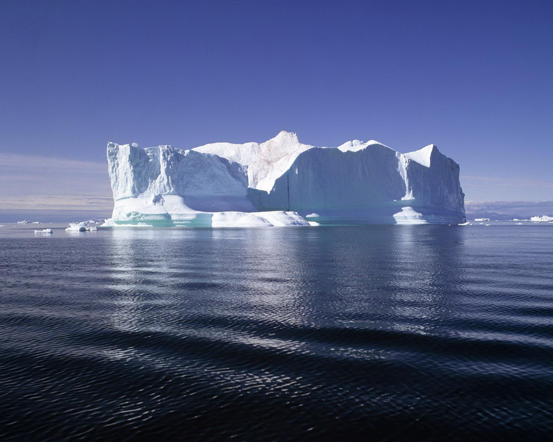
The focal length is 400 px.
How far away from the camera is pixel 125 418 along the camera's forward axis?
4.47 m

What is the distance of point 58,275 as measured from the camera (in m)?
15.8

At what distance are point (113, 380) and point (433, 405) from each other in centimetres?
411

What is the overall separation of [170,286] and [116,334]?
5.57m

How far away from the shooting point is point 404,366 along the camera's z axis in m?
5.98

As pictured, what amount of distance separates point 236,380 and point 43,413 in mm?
2275

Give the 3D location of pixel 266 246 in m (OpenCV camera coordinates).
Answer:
(-0.73, 1.94, 30.42)

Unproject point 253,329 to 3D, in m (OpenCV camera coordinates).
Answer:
(-0.45, 2.14, 7.96)

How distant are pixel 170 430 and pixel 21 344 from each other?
4337mm

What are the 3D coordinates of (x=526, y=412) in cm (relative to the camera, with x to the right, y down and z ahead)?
(285, 218, 459)

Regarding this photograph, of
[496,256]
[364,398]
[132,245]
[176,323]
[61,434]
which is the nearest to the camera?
[61,434]

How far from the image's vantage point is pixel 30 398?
16.2 ft

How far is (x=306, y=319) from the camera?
8.76 meters

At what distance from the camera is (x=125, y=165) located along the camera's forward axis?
2724 inches

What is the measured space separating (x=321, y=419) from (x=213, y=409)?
1.24 meters

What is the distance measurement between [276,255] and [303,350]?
16.9m

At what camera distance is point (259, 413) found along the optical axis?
15.1 ft

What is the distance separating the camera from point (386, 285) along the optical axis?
13039mm

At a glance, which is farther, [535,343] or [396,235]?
[396,235]

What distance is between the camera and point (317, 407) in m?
4.73

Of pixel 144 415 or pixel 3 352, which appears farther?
pixel 3 352

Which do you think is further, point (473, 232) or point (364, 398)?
point (473, 232)

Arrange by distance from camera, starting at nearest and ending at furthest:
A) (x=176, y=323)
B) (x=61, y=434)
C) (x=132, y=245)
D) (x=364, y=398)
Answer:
(x=61, y=434), (x=364, y=398), (x=176, y=323), (x=132, y=245)
